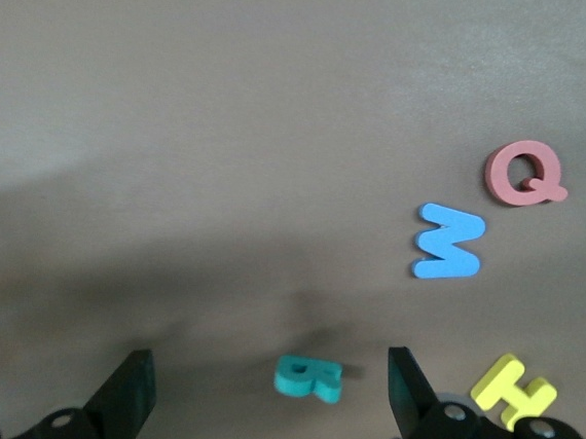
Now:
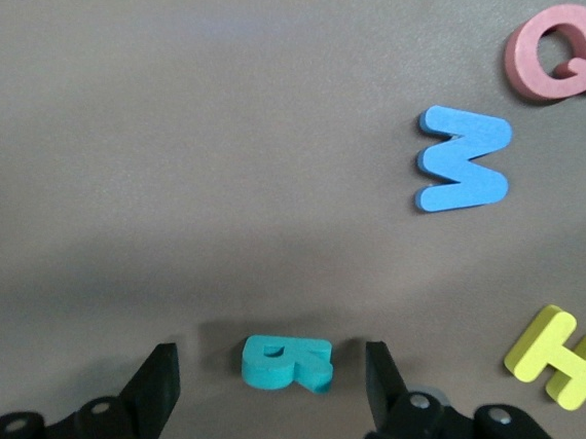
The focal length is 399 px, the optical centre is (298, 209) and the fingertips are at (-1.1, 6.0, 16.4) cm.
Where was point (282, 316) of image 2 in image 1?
[306, 342]
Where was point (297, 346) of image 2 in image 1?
[316, 366]
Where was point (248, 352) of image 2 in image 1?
[280, 367]
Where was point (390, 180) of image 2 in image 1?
[393, 251]
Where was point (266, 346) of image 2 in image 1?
[294, 364]
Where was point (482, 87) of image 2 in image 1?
[466, 191]
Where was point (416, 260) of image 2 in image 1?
[409, 311]
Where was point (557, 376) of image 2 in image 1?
[509, 408]
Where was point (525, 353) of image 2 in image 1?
[485, 388]
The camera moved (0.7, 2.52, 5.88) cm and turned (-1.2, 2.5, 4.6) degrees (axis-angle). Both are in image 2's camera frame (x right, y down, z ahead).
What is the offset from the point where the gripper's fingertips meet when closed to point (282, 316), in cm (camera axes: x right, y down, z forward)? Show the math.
In image 1: (306, 342)
Lens distortion: small
Without the rotation = (306, 342) rotated by (1.2, -2.5, -4.6) degrees = (299, 332)
Parallax in x = 299 - 282 = 17 px
Pixels from centre = 299 - 298 = 1 px
Depth = (focal length × move right - pixels from centre × move ahead) / parallax = (399 × 0.7 - 1 × 5.88) / 17 = (279.3 - 5.88) / 17 = 273.42 / 17 = 16.1 cm
Right of the camera = (x - centre x) × depth / focal length = (282 - 298) × 16.1 / 399 = -0.6 cm
Down from the camera = (y - centre y) × depth / focal length = (316 - 209) × 16.1 / 399 = 4.3 cm
Offset = (right, down, depth) - fingertips = (-0.6, 4.3, 16.1) - (-1.1, 6.0, 16.4) = (0.5, -1.7, -0.3) cm
Is that point where the fingertips would close? maybe
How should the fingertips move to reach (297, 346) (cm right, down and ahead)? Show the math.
In image 1: (316, 366)
Lens distortion: small
Without the rotation = (316, 366) rotated by (1.2, -2.5, -4.6) degrees = (311, 355)
Parallax in x = 311 - 297 = 14 px
Pixels from centre = 311 - 298 = 13 px
Depth = (focal length × move right - pixels from centre × move ahead) / parallax = (399 × 0.7 - 13 × 5.88) / 14 = (279.3 - 76.44) / 14 = 202.86 / 14 = 14.5 cm
Right of the camera = (x - centre x) × depth / focal length = (297 - 298) × 14.5 / 399 = 0.0 cm
Down from the camera = (y - centre y) × depth / focal length = (346 - 209) × 14.5 / 399 = 5.0 cm
Offset = (right, down, depth) - fingertips = (0.0, 5.0, 14.5) - (-1.1, 6.0, 16.4) = (1.1, -1.0, -1.9) cm
Is that point where the fingertips would close? maybe
